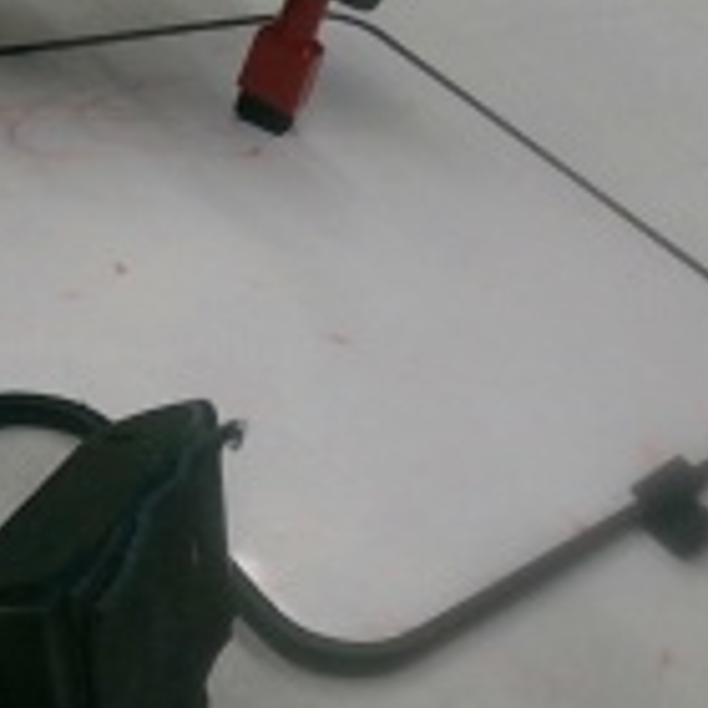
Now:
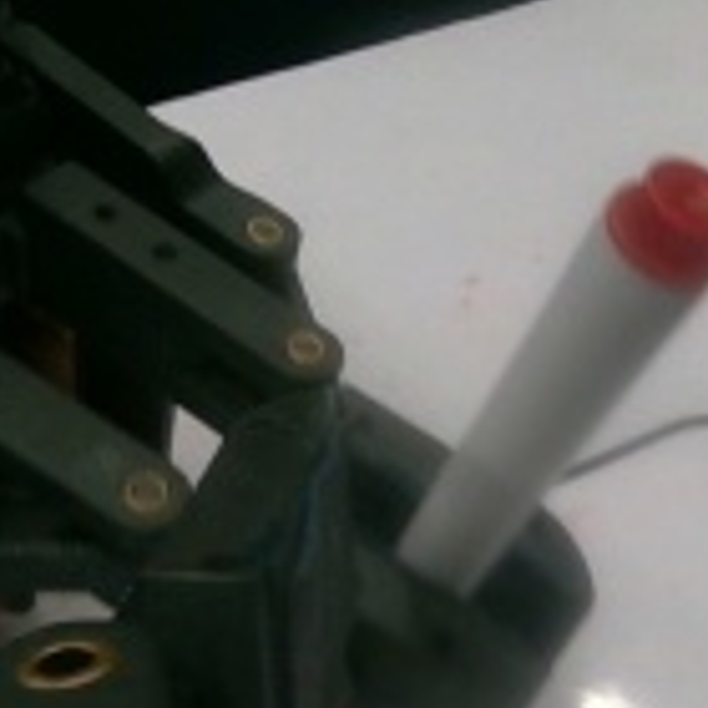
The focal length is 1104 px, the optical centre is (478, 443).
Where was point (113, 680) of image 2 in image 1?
on the gripper
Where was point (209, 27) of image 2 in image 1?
out of view
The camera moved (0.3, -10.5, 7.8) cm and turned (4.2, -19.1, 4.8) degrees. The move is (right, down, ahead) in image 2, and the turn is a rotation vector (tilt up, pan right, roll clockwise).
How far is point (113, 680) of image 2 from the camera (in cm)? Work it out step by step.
Match in image 1: it moves with the camera, so can't triangulate
Depth by eye ~ 6.5 cm
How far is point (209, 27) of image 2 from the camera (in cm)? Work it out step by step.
Match in image 1: out of view, so can't triangulate
Depth by eye ~ 74.8 cm
